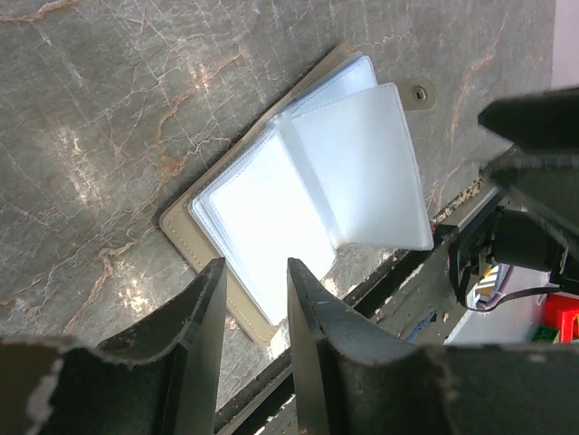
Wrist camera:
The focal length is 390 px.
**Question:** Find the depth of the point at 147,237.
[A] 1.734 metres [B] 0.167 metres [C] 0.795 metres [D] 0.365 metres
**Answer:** B

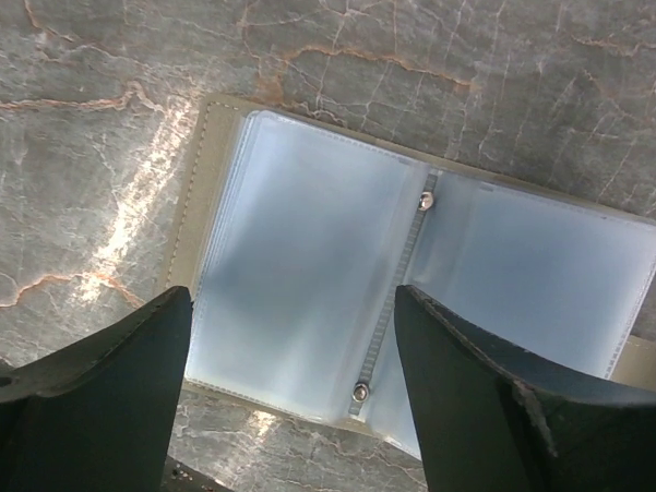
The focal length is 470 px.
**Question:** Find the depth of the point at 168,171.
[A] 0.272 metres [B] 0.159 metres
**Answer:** B

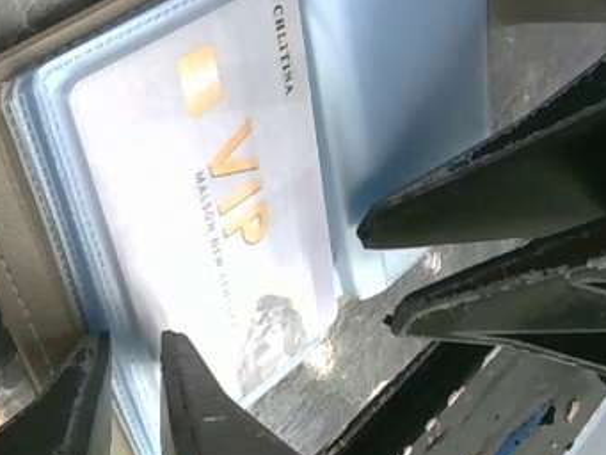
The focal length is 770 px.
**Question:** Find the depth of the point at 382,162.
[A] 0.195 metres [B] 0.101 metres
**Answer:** A

